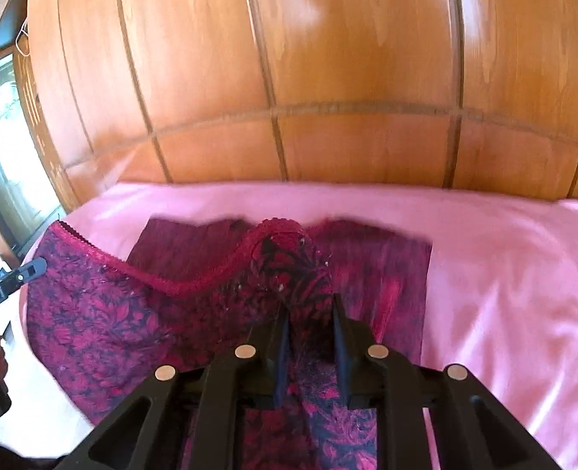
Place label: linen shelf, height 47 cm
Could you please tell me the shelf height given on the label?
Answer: The label gives a shelf height of 47 cm.
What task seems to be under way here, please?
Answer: Handling or folding a cloth
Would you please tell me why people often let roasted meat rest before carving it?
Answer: Resting helps the meat keep more of its juices when it is cut.
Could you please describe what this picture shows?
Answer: Black gripper fingers are in front of a dark purple and magenta patterned cloth being held up over a pink-covered surface, with a brown panelled backdrop behind it.
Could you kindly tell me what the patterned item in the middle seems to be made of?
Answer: Soft fabric
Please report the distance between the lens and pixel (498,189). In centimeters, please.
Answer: around 45.2 cm
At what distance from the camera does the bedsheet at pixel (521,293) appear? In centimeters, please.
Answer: around 22.1 cm
